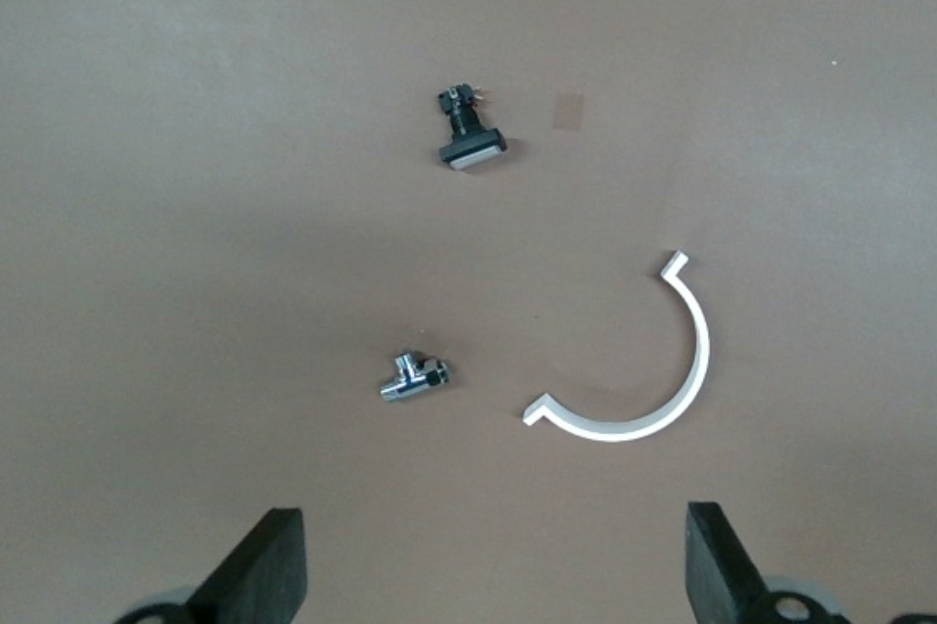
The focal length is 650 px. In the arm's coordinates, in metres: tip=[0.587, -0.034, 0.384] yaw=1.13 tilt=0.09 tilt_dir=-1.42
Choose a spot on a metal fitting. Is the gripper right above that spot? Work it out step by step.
Metal fitting: pixel (411, 377)
Going straight down, the gripper lands at: (562, 285)
Offset right in the picture: about -0.128 m
Offset up in the picture: about -0.076 m
Picture right, in the arm's axes = (cos(yaw), sin(yaw)) = (cos(1.13), sin(1.13)) = (0.427, 0.904)
Picture up, in the arm's axes = (-sin(yaw), cos(yaw)) = (-0.904, 0.427)
Move = offset right * picture right + offset up * picture up = -0.128 * (0.427, 0.904) + (-0.076) * (-0.904, 0.427) = (0.014, -0.148) m
Target = tip + move = (0.587, -0.034) + (0.014, -0.148) = (0.601, -0.182) m
Length of the move = sqrt(0.014^2 + (-0.148)^2) = 0.149 m
Lined up (within 0.02 m)? 0.149 >= 0.02, so no
